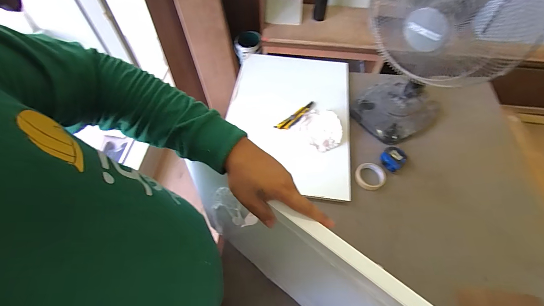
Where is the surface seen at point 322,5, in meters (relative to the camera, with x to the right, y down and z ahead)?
(0.317, -0.929, 1.639)

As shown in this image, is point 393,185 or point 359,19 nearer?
point 393,185

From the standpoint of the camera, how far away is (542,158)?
139.9 centimetres

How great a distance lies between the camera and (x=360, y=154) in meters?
0.894

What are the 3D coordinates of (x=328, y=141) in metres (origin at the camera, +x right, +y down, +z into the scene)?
(0.193, -0.037, 0.889)

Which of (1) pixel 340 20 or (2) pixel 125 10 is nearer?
(2) pixel 125 10

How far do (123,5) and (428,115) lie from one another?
58.64 inches

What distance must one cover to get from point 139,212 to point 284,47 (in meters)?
1.520

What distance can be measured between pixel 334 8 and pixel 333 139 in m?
1.198

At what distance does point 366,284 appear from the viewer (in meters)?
0.324

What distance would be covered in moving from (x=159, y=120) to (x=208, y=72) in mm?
1244

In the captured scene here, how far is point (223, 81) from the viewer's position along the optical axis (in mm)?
1546

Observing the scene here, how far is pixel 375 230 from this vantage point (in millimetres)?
751

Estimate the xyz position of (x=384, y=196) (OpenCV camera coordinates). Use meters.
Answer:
(0.348, 0.136, 0.811)

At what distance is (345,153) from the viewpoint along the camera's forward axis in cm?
86.9

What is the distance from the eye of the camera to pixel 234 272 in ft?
2.277

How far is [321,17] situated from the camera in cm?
172.3

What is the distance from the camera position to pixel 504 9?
1.302m

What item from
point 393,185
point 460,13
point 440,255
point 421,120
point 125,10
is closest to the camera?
point 460,13

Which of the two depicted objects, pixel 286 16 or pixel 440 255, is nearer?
pixel 440 255

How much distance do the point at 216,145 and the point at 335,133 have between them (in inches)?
24.50

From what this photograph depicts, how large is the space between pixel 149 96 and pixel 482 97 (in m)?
1.232

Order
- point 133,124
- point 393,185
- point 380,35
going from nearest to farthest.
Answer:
point 133,124 → point 393,185 → point 380,35
